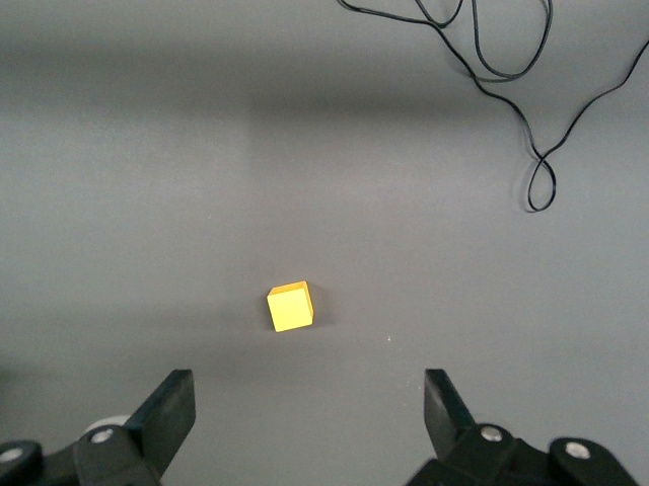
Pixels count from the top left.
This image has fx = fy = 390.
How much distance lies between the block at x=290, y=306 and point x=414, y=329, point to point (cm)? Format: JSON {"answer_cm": 18.7}
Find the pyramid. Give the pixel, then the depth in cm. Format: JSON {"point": null, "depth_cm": null}
